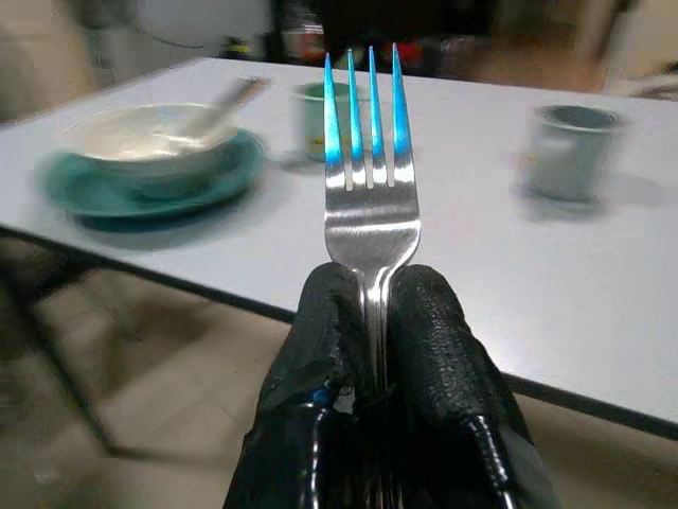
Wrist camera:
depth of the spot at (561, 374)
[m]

0.256 meters.

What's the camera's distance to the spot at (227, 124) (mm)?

462 millimeters.

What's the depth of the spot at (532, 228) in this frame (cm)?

38.3 centimeters.

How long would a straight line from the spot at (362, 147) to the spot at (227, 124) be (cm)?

37.5 centimeters.

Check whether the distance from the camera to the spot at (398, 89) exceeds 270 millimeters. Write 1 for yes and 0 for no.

0

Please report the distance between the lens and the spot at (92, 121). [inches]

17.3 inches.

